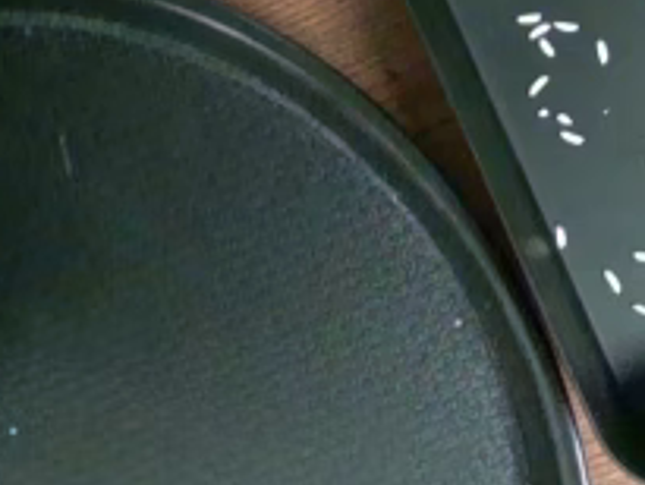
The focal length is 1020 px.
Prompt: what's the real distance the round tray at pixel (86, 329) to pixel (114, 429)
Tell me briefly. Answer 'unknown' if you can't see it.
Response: My estimate is 3.3 centimetres.

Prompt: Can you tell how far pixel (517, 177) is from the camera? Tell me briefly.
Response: Looks like 29.3 centimetres.

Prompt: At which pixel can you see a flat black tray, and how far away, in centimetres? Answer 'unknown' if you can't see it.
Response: (621, 234), 29.2 centimetres

